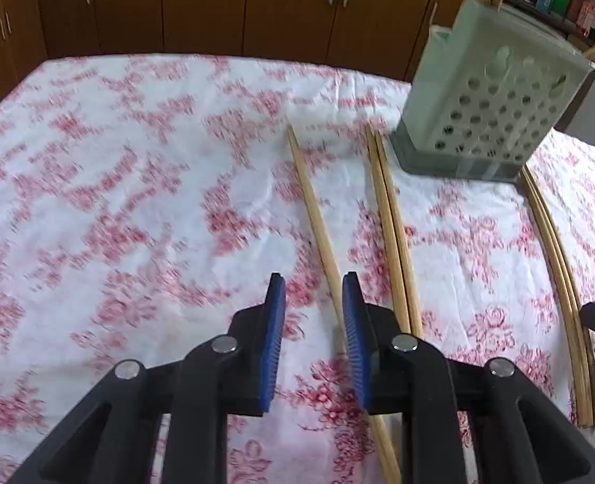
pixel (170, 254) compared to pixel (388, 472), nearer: Pixel (388, 472).
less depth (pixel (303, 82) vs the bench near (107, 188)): The bench near (107, 188).
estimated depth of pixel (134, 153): 21.7 cm.
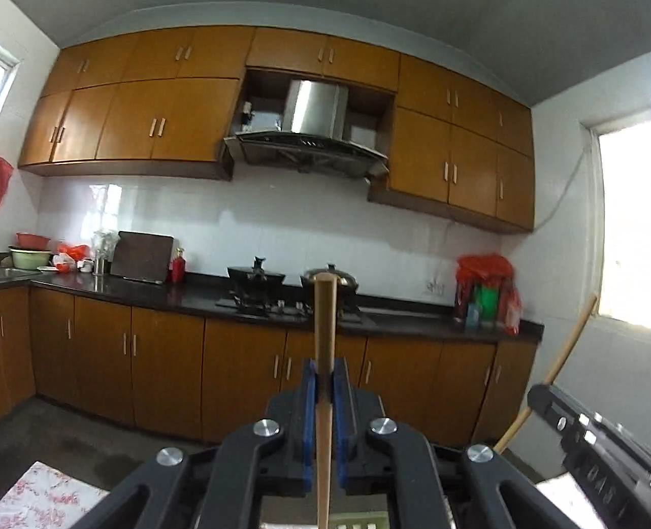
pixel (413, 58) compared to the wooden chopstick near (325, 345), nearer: The wooden chopstick near (325, 345).
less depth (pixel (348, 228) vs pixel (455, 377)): Pixel (455, 377).
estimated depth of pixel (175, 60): 146.6 cm.
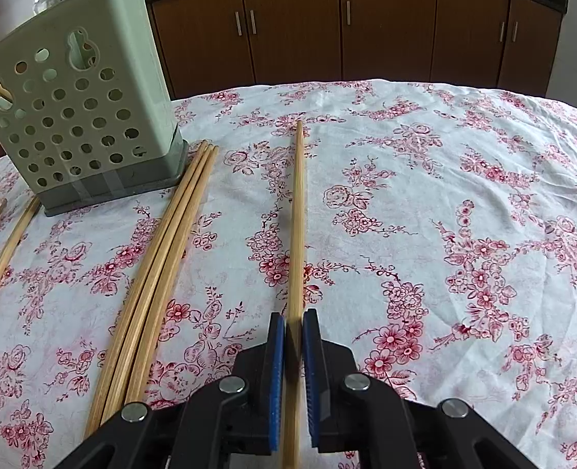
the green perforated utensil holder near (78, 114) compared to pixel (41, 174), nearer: The green perforated utensil holder near (78, 114).
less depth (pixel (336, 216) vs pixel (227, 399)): Pixel (227, 399).
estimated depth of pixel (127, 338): 12.9 cm.
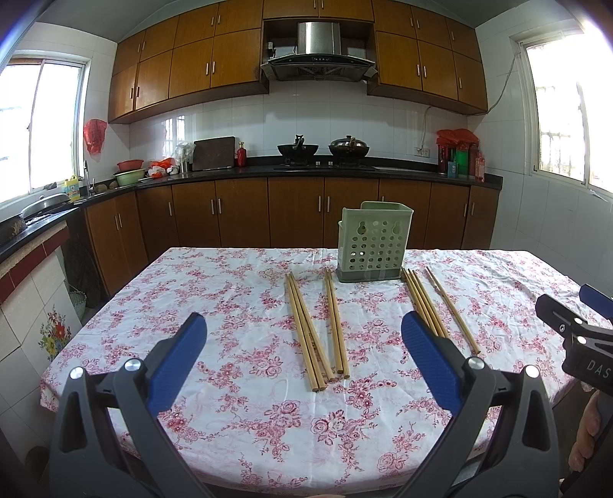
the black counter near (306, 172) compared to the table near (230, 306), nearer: The table.
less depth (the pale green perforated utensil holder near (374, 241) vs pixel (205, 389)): Pixel (205, 389).
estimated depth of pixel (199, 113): 185.8 cm.
